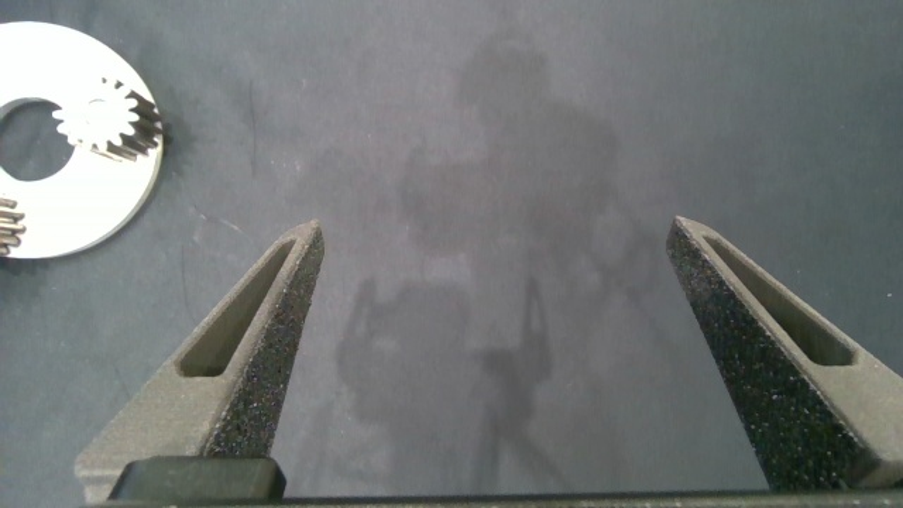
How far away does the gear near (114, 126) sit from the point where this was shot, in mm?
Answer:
approximately 250 mm
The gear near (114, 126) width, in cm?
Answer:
approximately 4.4 cm
